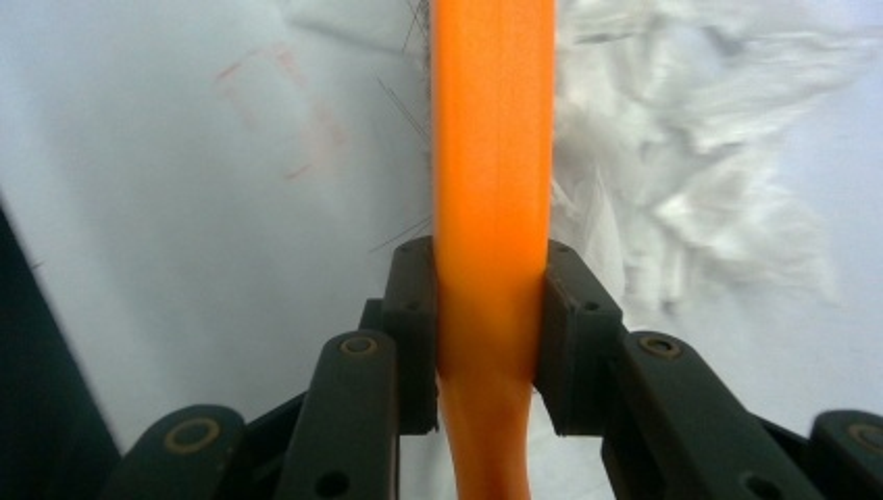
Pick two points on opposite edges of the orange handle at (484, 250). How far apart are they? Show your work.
Physical size ≈ 2.1 cm
Opposite edges: (436, 250), (544, 250)
Apparent size = 544 − 436 = 108 px
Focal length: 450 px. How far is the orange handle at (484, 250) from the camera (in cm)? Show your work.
Depth = focal length × physical size / apparent size = 450 × 2.1 / 108 = 8.8 cm
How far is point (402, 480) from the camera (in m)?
0.16
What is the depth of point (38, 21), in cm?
15.1
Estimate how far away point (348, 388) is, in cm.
6.2
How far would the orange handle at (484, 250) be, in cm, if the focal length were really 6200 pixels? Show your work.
Depth = focal length × physical size / apparent size = 6200 × 2.1 / 108 = 120.6 cm
